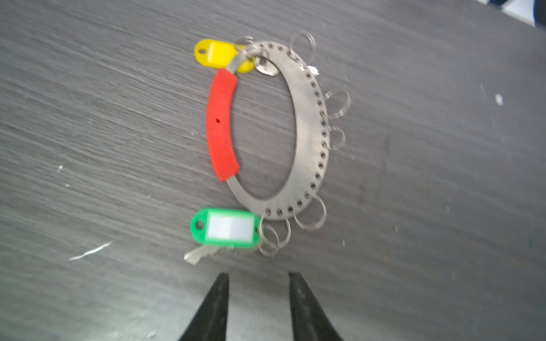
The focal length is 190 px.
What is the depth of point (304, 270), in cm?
13.4
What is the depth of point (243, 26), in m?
0.167
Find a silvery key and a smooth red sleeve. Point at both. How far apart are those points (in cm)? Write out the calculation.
Silvery key: at (200, 253), depth ≈ 12.8 cm
Smooth red sleeve: at (222, 124), depth ≈ 14.2 cm
Offset in the image plane ≈ 8.5 cm
Depth offset = 14.2 − 12.8 = 1.4 cm
Straight-line distance = √(offset in the image plane² + depth offset²) = √(8.5² + 1.4²) = 8.6 cm
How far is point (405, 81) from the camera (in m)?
0.177
